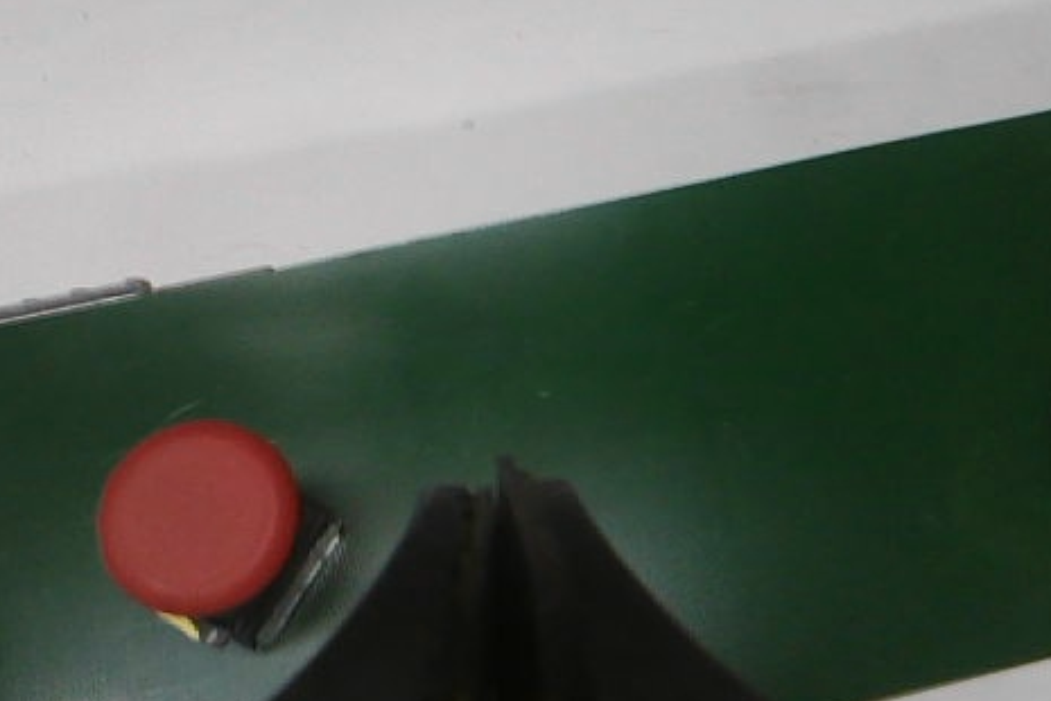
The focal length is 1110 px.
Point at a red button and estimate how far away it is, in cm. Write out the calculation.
Position in the image: (200, 512)
Edges: (127, 590), (270, 446)
Span in pixels = √((270 − 127)² + (590 − 446)²) = 203 px
Physical span ≈ 3.8 cm
Depth = focal length × physical span / span in pixels = 1110 × 3.8 / 203 = 20.8 cm
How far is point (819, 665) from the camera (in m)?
0.279
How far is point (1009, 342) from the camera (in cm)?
30.8
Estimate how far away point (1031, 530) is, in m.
0.291
